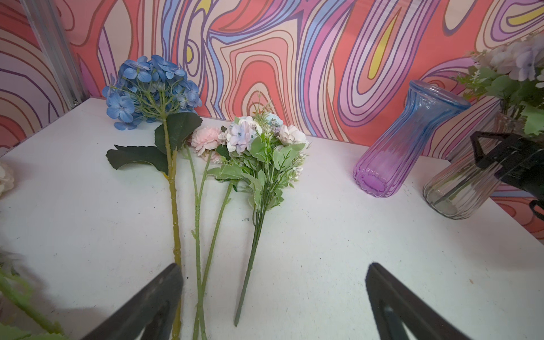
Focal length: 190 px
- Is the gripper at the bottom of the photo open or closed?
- The gripper is open.
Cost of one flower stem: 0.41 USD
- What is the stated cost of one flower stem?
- The stated cost is 0.41 USD.
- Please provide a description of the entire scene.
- Several flower stems with blue, pink and mixed pale blooms lie on a white table, and a purple and blue glass vase stands to their right. A second, clear vase holding flowers is at the right edge, partly behind a black mechanical object. A backdrop with colourful swirling patterns rises behind the table, and two dark gripper fingers appear at the bottom.
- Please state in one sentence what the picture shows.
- The picture shows flower stems laid on a white table beside glass vases, in front of a colourful swirling backdrop, as seen from a gripper's camera.
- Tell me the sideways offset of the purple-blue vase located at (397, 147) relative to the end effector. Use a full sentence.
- The lateral shift required before the jaws line up with the purple-blue vase located at (397, 147) is 25.6 cm to the right.
